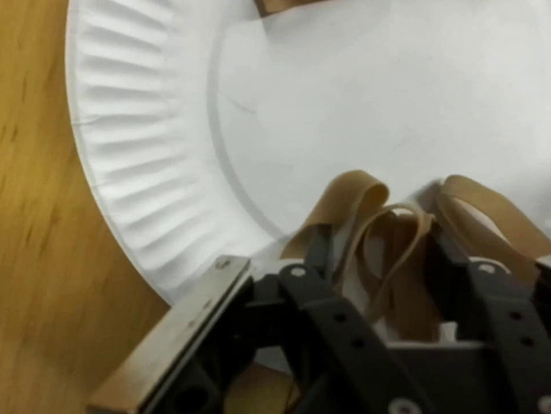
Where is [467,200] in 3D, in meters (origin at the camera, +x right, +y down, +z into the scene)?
(0.074, -0.003, 0.158)

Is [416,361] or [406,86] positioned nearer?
[416,361]

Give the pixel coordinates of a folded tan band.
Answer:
(344, 195)

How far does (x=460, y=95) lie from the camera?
16.2 cm

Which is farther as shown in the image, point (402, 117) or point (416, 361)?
point (402, 117)

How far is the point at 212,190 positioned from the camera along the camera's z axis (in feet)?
0.53

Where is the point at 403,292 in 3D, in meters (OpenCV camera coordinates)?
(0.049, 0.033, 0.159)

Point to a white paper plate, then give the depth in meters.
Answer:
(117, 103), 0.148 meters

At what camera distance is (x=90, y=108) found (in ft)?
0.48

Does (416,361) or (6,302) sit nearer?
(416,361)

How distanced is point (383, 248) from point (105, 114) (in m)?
0.11

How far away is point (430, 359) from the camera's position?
87 mm

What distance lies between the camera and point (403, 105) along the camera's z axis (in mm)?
161

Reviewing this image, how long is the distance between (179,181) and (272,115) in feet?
0.14

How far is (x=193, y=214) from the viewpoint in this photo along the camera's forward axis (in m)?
0.16

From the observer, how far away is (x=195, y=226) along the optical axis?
0.16 m

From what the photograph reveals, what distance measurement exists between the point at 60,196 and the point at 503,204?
0.547 feet

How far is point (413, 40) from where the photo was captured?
0.514 ft

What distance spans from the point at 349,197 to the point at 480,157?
0.06 meters
